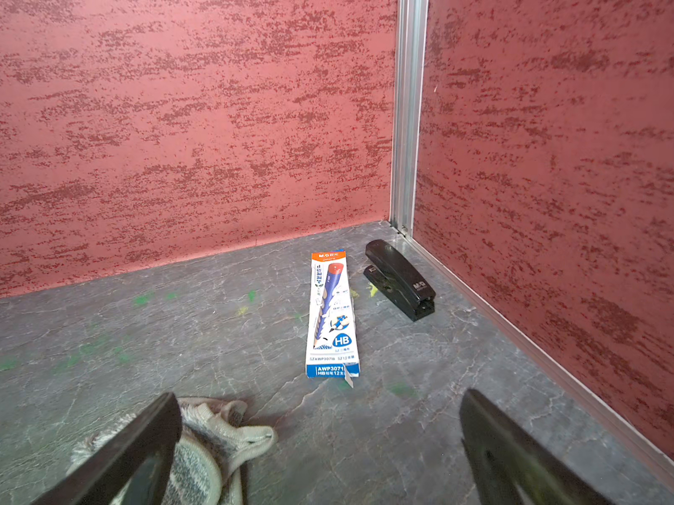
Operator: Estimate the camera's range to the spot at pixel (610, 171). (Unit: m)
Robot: about 0.242 metres
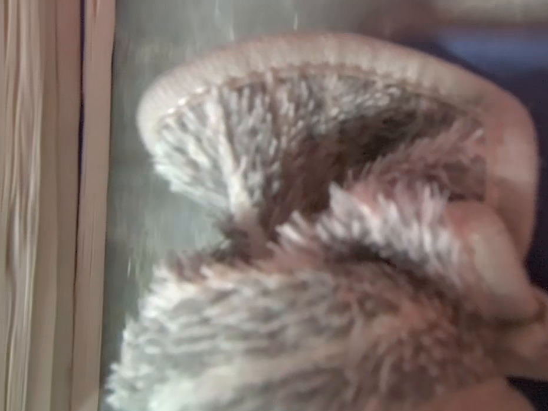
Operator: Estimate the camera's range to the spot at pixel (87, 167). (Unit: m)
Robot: about 0.174 metres
